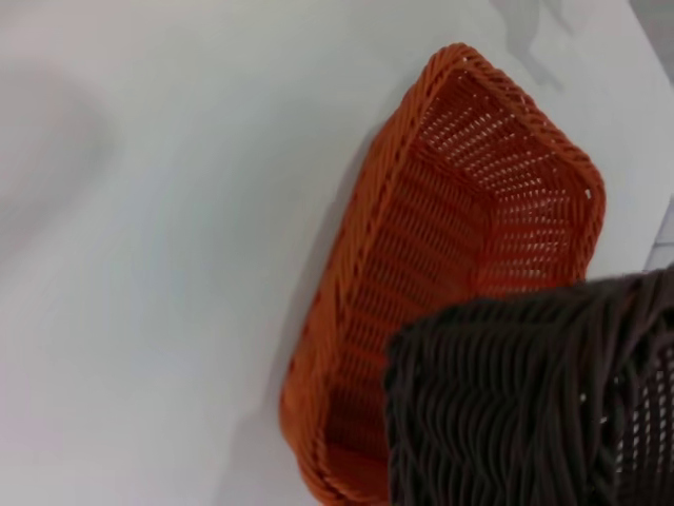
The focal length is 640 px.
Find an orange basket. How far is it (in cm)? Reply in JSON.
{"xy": [463, 232], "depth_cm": 52.1}
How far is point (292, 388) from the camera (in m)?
0.38
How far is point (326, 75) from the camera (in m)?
0.45
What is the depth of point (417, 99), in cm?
39.2
